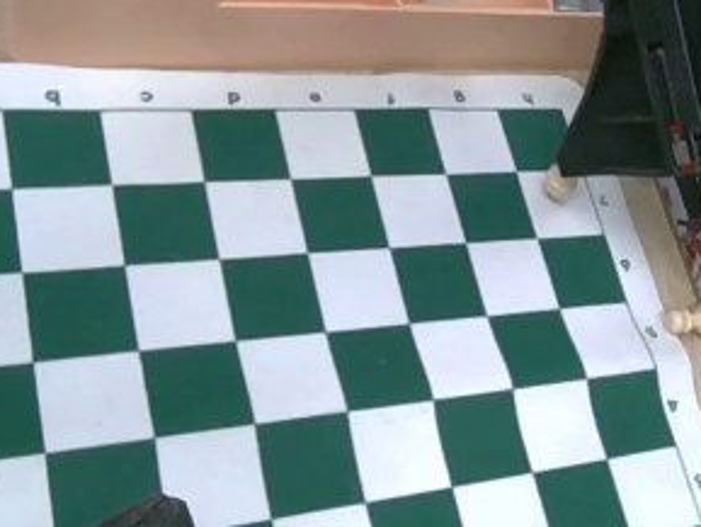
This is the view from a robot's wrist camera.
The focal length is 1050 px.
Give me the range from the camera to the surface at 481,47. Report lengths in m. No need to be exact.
0.52
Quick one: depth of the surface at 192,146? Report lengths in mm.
463
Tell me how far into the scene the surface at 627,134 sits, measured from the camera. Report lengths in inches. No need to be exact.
17
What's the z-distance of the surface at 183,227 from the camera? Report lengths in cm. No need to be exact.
44
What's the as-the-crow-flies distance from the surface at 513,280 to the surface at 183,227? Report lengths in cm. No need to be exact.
14
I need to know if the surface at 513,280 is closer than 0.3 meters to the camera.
nope
